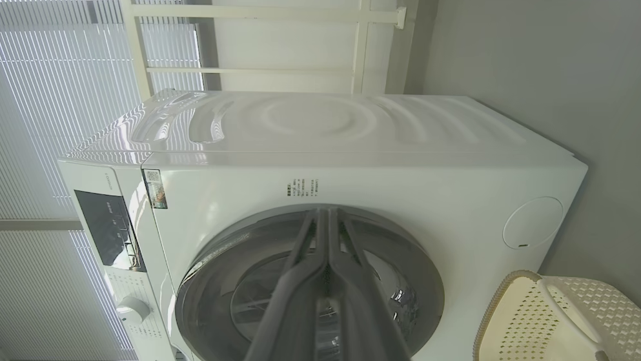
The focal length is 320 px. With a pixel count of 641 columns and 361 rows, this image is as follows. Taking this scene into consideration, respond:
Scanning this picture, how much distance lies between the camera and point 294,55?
134.2 centimetres

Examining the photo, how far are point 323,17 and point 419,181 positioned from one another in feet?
3.321

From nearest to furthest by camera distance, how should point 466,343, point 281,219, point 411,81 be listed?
point 281,219
point 466,343
point 411,81

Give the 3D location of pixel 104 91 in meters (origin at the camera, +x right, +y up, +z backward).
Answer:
(-1.005, 0.414, -1.455)

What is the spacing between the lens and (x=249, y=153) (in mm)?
494

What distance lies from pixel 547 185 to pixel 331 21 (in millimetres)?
1052

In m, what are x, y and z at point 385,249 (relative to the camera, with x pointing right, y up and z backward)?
(0.101, -0.110, -0.500)

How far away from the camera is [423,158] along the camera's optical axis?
50.7 centimetres

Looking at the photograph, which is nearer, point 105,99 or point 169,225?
point 169,225

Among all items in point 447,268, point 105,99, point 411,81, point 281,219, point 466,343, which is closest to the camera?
point 281,219

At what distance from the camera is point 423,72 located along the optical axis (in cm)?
120.7

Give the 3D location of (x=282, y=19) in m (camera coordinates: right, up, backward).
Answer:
(-0.155, 0.643, -1.279)

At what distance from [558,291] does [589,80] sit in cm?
36.1

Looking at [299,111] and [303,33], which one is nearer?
[299,111]

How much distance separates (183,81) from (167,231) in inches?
41.66

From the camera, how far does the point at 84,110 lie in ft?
4.861

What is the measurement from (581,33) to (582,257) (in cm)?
39.0

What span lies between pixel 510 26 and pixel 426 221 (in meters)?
0.544

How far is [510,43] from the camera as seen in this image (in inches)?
29.03

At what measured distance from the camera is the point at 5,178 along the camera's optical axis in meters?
1.461

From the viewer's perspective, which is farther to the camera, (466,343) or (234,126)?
(466,343)

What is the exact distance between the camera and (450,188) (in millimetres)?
499

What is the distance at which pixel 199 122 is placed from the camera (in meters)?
0.597
